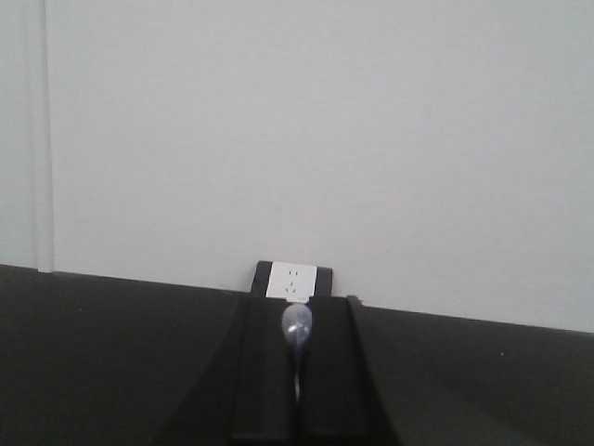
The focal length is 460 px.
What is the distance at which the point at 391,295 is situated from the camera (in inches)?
34.55

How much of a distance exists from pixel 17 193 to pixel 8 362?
0.422 m

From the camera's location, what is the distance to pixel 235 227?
2.897 feet

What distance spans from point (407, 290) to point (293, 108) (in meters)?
0.403

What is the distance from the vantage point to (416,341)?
758 mm

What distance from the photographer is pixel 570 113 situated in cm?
78.5

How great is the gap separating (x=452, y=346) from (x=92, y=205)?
71.1 centimetres

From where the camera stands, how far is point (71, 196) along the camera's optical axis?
905 millimetres

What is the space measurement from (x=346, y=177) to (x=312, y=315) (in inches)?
29.23

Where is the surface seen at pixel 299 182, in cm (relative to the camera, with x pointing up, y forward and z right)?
(4.9, 85.4, 0.4)

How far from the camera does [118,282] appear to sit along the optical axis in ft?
2.971

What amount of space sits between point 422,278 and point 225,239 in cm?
38.2

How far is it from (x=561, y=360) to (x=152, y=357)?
63.0 cm

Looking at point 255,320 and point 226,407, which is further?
point 255,320

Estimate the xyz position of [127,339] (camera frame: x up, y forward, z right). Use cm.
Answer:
(-19.7, 69.4, -25.5)

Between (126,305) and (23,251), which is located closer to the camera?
(126,305)

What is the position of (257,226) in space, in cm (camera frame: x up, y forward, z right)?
(-3.4, 87.8, -7.6)

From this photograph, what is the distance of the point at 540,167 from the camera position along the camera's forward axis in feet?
2.643

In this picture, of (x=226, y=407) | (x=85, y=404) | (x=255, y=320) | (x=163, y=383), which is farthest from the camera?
(x=163, y=383)

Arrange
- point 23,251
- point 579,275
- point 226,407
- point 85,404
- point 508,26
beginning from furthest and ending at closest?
point 23,251 → point 579,275 → point 508,26 → point 85,404 → point 226,407

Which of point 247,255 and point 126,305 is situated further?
point 247,255

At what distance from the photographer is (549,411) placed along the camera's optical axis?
59.6cm

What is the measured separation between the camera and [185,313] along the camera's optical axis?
797mm
